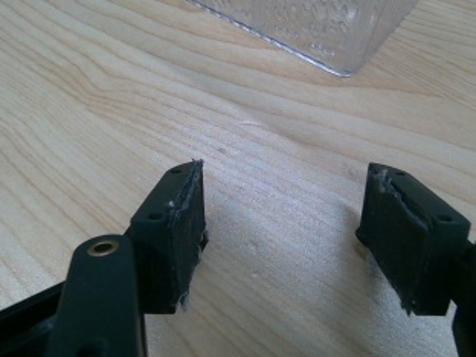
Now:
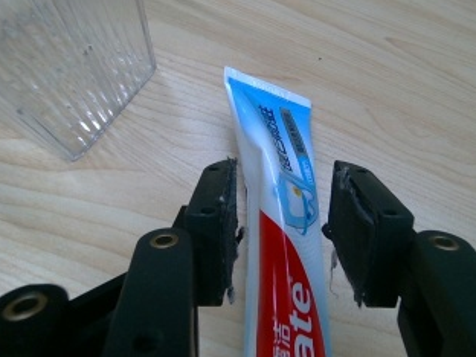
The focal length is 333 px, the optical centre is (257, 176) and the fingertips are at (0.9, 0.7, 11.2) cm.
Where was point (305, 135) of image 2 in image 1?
out of view
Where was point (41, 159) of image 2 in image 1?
[306, 72]
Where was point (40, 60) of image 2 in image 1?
out of view
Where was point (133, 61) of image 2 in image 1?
out of view
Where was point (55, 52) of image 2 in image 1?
out of view
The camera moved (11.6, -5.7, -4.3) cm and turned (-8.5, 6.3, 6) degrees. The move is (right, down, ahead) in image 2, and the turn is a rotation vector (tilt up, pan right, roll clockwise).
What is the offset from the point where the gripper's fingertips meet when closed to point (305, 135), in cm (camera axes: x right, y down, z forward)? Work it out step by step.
Same point in image 1: out of view, so can't triangulate
Estimated depth: about 17.8 cm
Right of the camera = (x - centre x) * depth / focal length = (305 - 257) * 17.8 / 333 = 2.6 cm
Down from the camera = (y - centre y) * depth / focal length = (135 - 176) * 17.8 / 333 = -2.2 cm
From the fingertips = (right, down, depth) - fingertips = (2.6, -2.2, 17.8) - (0.9, 0.7, 11.2) = (1.7, -2.9, 6.6) cm
If I closed now, would that point be between the fingertips? no
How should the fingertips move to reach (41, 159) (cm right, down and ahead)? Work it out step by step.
Same point in image 1: (306, 72)
Lens distortion: small
With the camera's turn undone = (306, 72) rotated by (8.5, -6.3, -6) degrees = (257, 13)
Disparity in x = 257 - 41 = 216 px
Pixels from centre = 257 - 257 = 0 px
Depth = (focal length * move right - pixels from centre * move ahead) / disparity = (333 * 11.6 - 0 * (-4.3)) / 216 = (3862.8 - 0) / 216 = 3862.8 / 216 = 17.9 cm
Right of the camera = (x - centre x) * depth / focal length = (41 - 257) * 17.9 / 333 = -11.6 cm
Down from the camera = (y - centre y) * depth / focal length = (159 - 176) * 17.9 / 333 = -0.9 cm
From the fingertips = (right, down, depth) - fingertips = (-11.6, -0.9, 17.9) - (0.9, 0.7, 11.2) = (-12.5, -1.6, 6.7) cm
If I closed now, would that point be between the fingertips? no
